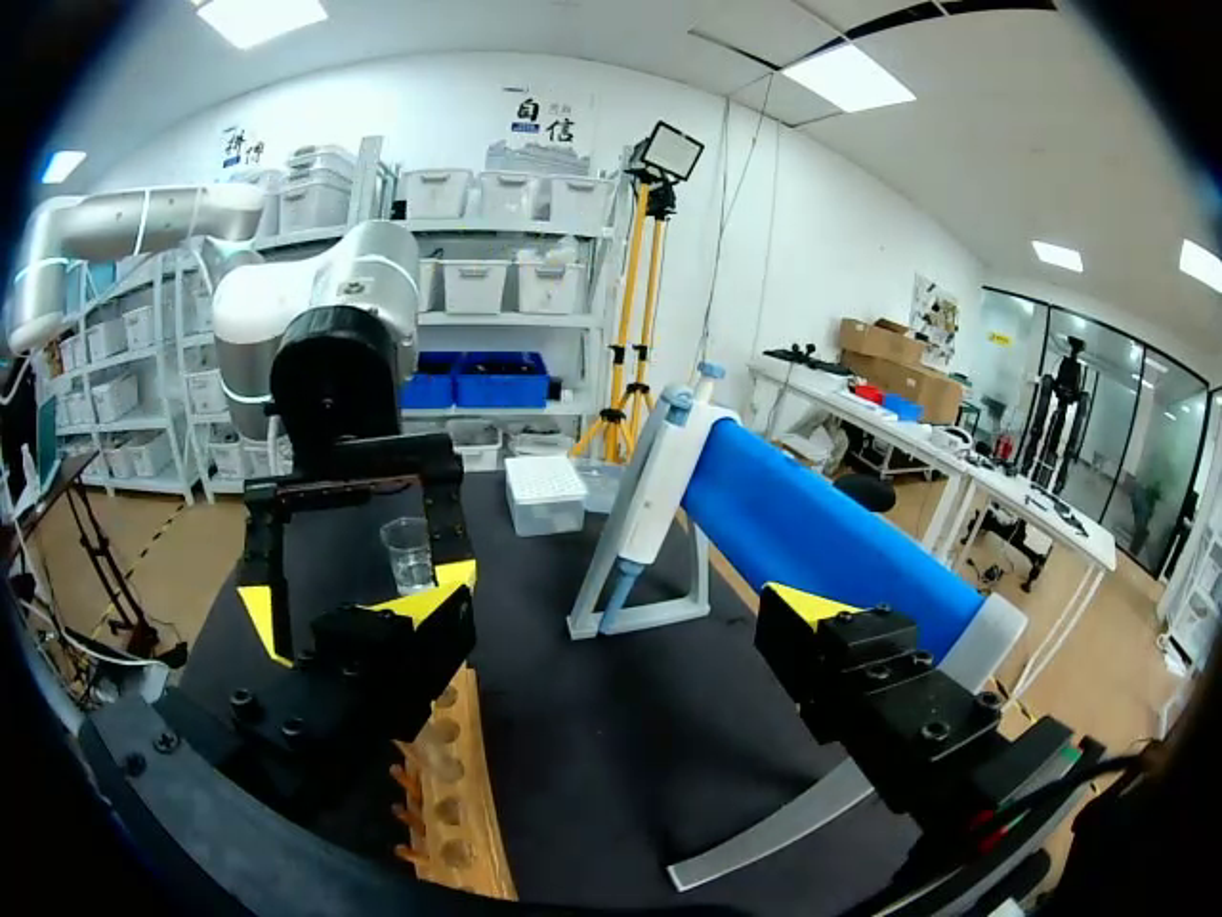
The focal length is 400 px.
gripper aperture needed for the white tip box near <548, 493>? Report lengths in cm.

11.3 cm

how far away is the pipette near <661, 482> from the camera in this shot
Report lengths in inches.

10.3 in

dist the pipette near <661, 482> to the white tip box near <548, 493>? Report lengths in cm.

32.1 cm

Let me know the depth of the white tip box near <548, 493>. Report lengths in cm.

55.3 cm

